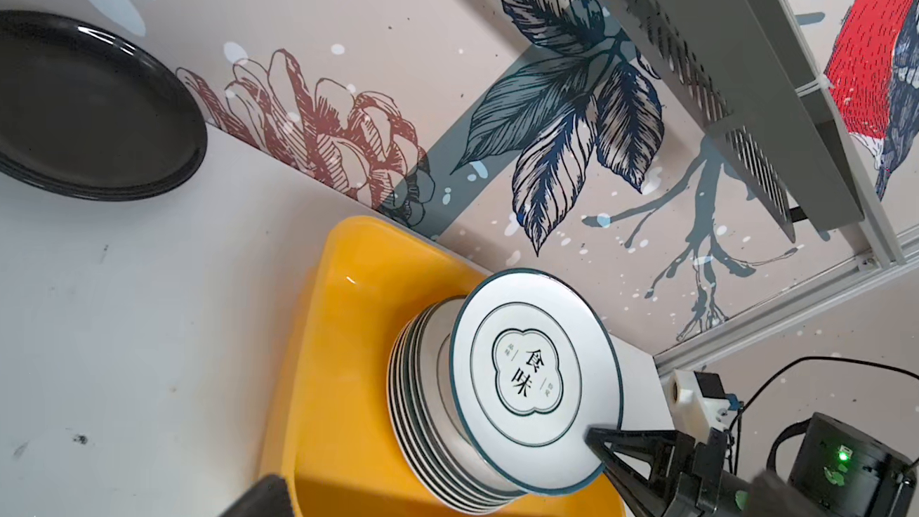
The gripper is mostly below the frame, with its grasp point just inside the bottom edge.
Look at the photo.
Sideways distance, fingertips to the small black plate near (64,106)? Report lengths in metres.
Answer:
left 0.316
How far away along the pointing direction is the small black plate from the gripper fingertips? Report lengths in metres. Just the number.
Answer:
0.277
